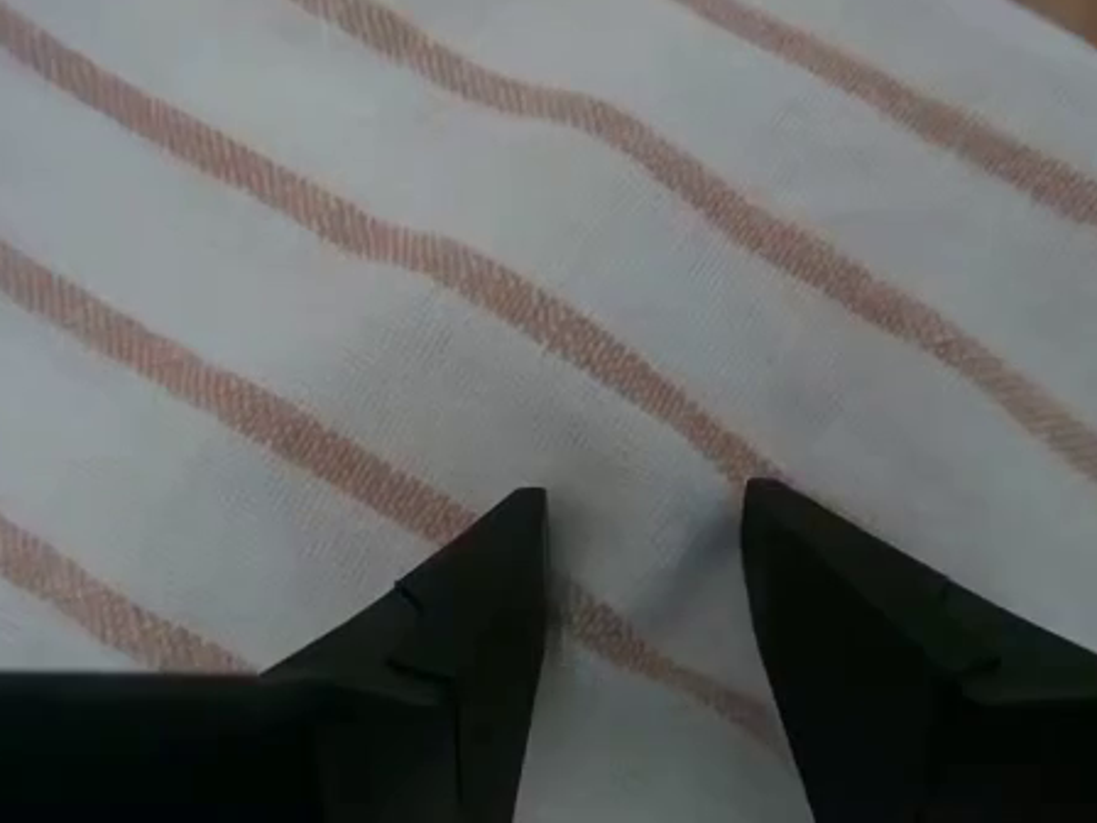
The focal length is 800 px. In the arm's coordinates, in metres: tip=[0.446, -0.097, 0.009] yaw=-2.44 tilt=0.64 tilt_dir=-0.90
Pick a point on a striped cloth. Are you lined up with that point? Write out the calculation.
Striped cloth: at (317, 236)
Where the gripper would land if lowered straight down: (650, 530)
Offset right in the image ≈ -0.049 m
Offset up in the image ≈ 0.044 m
Image right, in the arm's axes = (cos(yaw), sin(yaw)) = (cos(-2.44), sin(-2.44)) = (-0.764, -0.645)
Image up, in the arm's axes = (-sin(yaw), cos(yaw)) = (0.645, -0.764)
Move = offset right × image right + offset up × image up = -0.049 × (-0.764, -0.645) + 0.044 × (0.645, -0.764) = (0.066, -0.002) m
Target = tip + move = (0.446, -0.097) + (0.066, -0.002) = (0.512, -0.099) m
Distance to move = √(0.066² + (-0.002)²) = 0.066 m
Lined up (within 0.02 m)? 0.066 ≥ 0.02, so no
